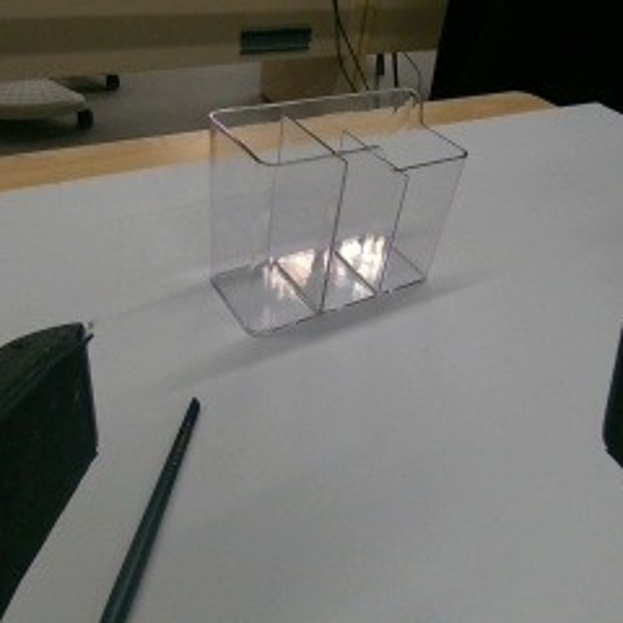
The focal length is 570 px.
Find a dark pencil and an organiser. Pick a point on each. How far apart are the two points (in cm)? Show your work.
Dark pencil: at (123, 590), depth ≈ 19.6 cm
Organiser: at (333, 170), depth ≈ 25.4 cm
Gap in the image plane ≈ 17.9 cm
Depth gap = 25.4 - 19.6 = 5.8 cm
Distance = √(gap in the image plane² + depth gap²) = √(17.9² + 5.8²) = 18.8 cm
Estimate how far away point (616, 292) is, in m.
0.367
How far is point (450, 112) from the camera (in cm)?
63.6
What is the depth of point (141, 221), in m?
0.376
